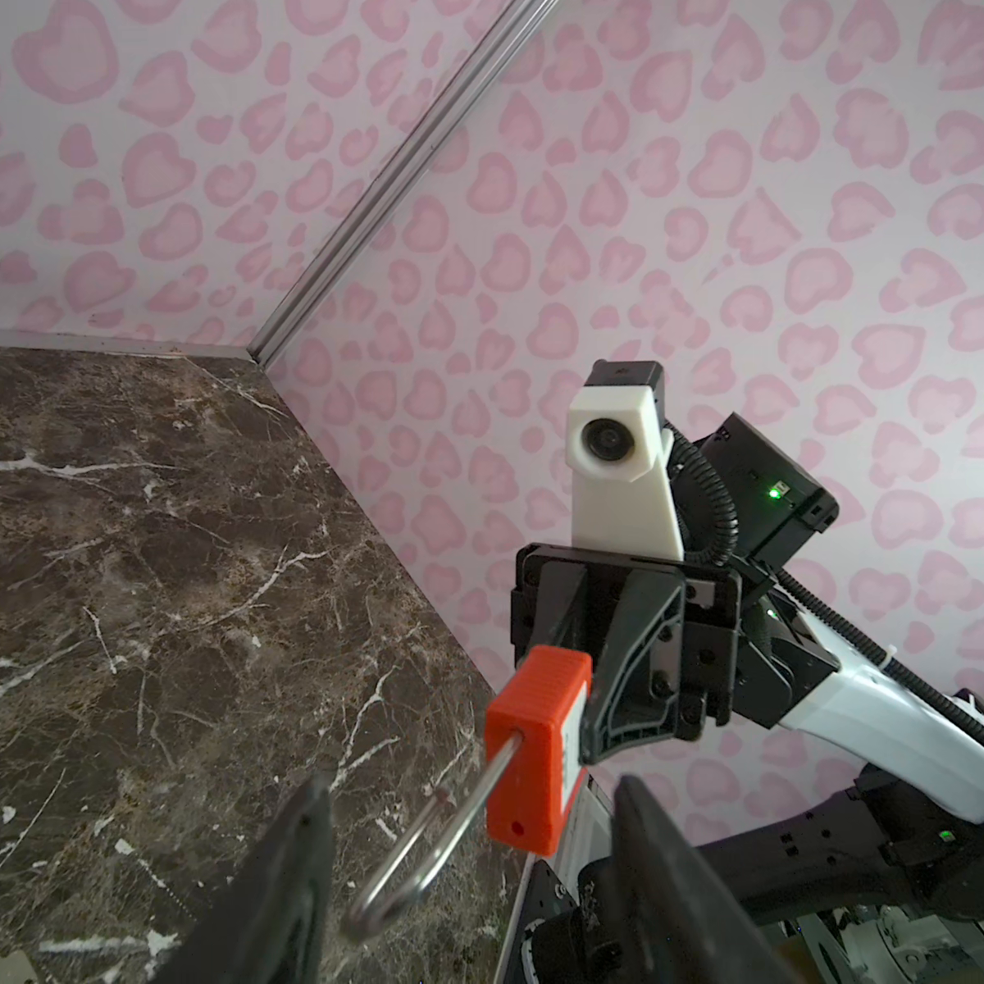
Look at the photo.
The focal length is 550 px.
Q: What is the fingertip distance to the padlock located at (535, 708)?
A: 2.4 in.
